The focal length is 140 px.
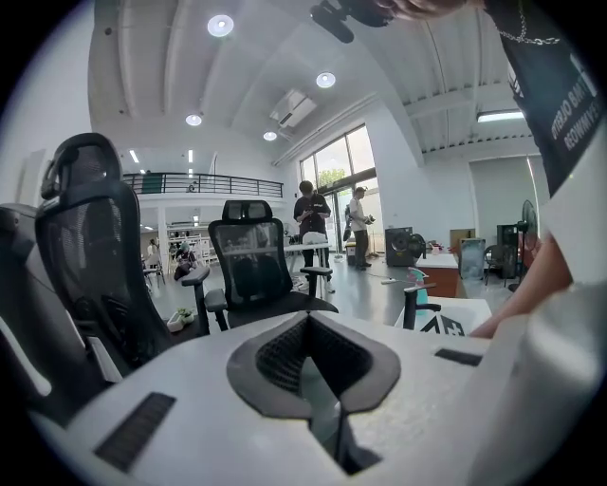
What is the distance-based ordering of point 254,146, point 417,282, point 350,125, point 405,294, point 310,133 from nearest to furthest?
1. point 405,294
2. point 417,282
3. point 350,125
4. point 310,133
5. point 254,146

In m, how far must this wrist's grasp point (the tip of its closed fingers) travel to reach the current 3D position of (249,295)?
0.882

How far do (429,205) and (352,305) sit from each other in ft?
10.570

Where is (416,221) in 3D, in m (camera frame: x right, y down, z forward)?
(2.847, -0.523, 3.081)

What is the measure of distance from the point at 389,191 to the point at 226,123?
6.749 meters

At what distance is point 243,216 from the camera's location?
37.10 inches

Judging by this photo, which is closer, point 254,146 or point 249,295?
point 249,295

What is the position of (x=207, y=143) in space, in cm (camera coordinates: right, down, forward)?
(-398.3, -404.2, 453.7)

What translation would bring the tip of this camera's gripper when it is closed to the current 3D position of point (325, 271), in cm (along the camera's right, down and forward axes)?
(11.2, 10.8, 68.0)

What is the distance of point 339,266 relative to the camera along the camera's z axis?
11.683 feet

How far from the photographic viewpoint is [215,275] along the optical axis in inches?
137.18

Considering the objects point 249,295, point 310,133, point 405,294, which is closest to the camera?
point 405,294

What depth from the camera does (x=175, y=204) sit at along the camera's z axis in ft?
12.997

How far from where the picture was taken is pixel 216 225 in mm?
832

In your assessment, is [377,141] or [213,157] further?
[213,157]

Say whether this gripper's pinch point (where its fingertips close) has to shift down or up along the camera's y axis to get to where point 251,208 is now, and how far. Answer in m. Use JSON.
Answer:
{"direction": "up", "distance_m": 0.298}

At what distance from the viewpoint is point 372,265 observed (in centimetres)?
328.2

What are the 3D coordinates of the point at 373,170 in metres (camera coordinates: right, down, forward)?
(2.118, -2.218, 3.913)

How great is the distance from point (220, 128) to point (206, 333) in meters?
7.368

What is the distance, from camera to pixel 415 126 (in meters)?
1.680

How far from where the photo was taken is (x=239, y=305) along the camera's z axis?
31.70 inches

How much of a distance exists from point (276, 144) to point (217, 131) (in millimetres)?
2802

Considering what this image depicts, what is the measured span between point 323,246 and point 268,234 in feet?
2.066

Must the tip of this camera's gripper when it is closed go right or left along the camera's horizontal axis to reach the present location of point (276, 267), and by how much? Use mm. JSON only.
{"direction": "left", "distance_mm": 208}

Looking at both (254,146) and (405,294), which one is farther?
(254,146)

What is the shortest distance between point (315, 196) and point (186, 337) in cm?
210.0

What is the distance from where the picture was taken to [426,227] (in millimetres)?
2931
